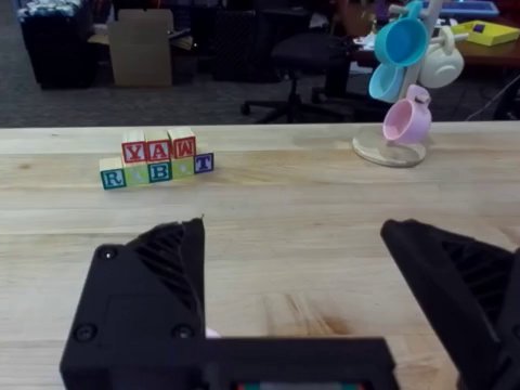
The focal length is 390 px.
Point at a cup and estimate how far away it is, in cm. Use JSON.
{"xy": [408, 115], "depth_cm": 51.3}
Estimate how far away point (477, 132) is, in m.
0.636
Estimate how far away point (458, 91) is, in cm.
288.7
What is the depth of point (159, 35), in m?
2.982
